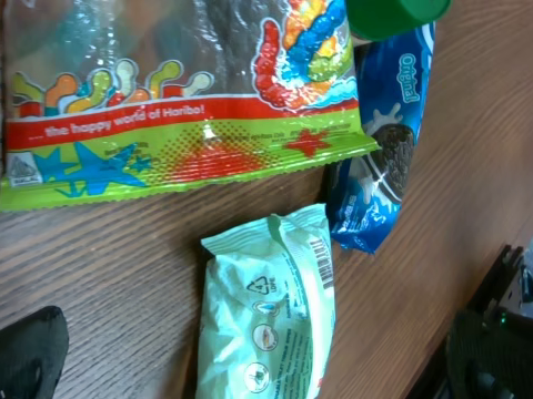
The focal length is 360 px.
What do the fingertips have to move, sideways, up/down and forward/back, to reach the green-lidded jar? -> 1.8 inches to the right, then 2.9 inches up, then 2.7 inches forward.
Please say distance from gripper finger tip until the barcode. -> 3.7 inches.
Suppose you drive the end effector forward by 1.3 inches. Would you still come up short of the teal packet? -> Yes.
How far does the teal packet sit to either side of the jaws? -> 0.3 inches to the right.
